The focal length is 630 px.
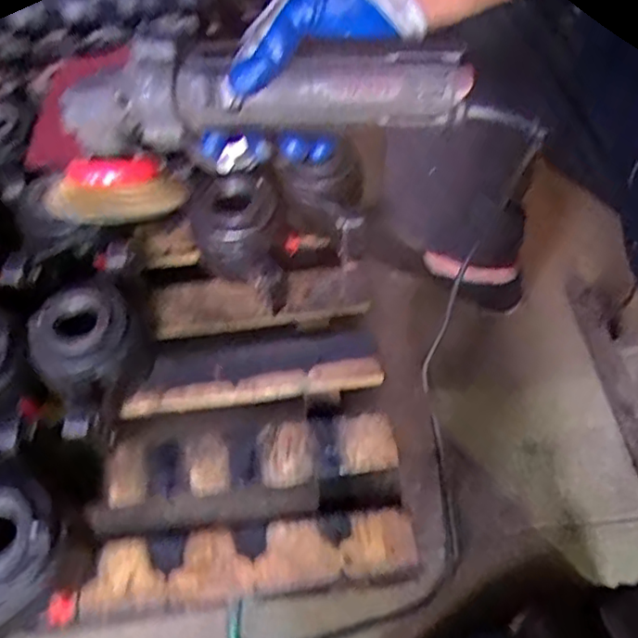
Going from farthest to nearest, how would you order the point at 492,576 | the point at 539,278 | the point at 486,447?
1. the point at 539,278
2. the point at 486,447
3. the point at 492,576

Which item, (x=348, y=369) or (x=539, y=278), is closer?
(x=348, y=369)

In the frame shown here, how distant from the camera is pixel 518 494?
74.0 cm

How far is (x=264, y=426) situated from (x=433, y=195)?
31.9 centimetres

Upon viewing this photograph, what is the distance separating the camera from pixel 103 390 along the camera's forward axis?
64.7cm

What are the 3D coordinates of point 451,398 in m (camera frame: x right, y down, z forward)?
(0.165, 0.099, 0.784)

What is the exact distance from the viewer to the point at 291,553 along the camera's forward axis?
1.995 ft

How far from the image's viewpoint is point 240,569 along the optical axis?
604mm

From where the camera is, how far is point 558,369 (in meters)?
0.821

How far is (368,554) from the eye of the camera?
0.609 meters

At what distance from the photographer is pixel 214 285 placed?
0.788 metres

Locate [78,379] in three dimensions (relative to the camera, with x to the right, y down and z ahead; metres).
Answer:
(-0.244, 0.062, 0.636)

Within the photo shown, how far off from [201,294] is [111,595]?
0.350 m

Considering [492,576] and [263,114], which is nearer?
[263,114]

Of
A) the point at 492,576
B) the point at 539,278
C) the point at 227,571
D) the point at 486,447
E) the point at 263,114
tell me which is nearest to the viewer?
the point at 263,114

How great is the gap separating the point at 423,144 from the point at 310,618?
528mm

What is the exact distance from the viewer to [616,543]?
0.694m

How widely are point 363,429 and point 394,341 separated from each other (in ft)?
0.545

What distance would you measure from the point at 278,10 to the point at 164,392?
17.74 inches

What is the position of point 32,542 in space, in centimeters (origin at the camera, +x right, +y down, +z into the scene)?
(-24.4, 19.1, 53.6)

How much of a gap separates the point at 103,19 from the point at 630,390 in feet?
3.153

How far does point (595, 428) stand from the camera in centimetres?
77.3

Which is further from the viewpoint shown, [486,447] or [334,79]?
[486,447]
